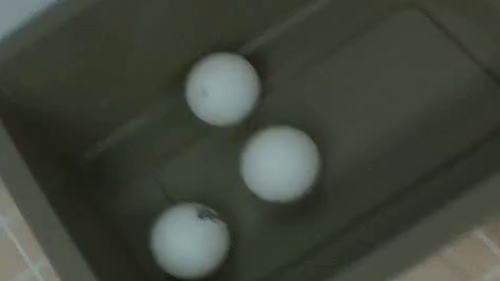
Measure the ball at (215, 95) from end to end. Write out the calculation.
Real span: about 3.9 cm
Endpoints: (196, 115), (249, 63)
Span in pixels = sqrt((249 - 196)^2 + (115 - 63)^2) = 74 px
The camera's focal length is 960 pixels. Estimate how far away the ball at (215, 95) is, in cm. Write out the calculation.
Depth = focal length * real span / span in pixels = 960 * 3.9 / 74 = 50.6 cm
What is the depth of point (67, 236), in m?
0.43
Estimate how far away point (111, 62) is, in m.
0.52
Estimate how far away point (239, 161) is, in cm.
52.4
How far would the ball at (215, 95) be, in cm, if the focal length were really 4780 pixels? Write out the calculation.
Depth = focal length * real span / span in pixels = 4780 * 3.9 / 74 = 251.9 cm
